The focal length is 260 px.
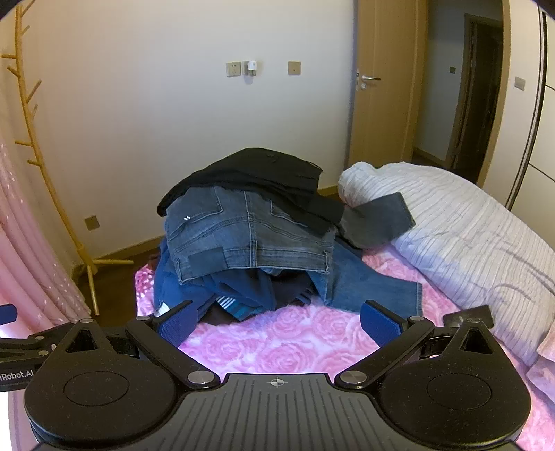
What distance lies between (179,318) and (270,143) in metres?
1.681

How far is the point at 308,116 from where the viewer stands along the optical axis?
1.639 meters

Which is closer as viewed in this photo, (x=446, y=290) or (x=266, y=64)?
(x=446, y=290)

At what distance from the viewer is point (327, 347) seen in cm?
59.3

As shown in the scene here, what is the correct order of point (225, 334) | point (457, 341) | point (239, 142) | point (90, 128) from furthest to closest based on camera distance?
point (239, 142) → point (90, 128) → point (225, 334) → point (457, 341)

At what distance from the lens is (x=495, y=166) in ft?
4.751

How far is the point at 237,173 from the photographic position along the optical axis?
571 mm

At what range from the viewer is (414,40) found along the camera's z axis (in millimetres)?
1422

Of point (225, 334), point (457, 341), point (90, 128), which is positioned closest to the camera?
point (457, 341)

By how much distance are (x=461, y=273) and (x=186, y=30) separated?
1.636 metres

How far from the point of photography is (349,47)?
1.419 meters

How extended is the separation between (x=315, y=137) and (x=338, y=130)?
216 mm

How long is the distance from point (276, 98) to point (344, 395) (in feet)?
5.543

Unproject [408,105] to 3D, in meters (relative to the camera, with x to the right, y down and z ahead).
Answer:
(1.106, -1.158, 1.812)

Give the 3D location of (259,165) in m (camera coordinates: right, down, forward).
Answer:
(-0.047, -0.178, 0.596)

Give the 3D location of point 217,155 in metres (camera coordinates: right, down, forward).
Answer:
(-0.383, -0.527, 1.514)

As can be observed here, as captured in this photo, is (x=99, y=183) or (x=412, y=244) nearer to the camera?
(x=412, y=244)

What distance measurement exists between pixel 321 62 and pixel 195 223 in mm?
1525

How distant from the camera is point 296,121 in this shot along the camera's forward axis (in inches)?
64.04

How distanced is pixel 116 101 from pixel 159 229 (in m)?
0.874

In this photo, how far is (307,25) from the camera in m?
1.217

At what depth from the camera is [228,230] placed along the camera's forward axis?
52.8cm
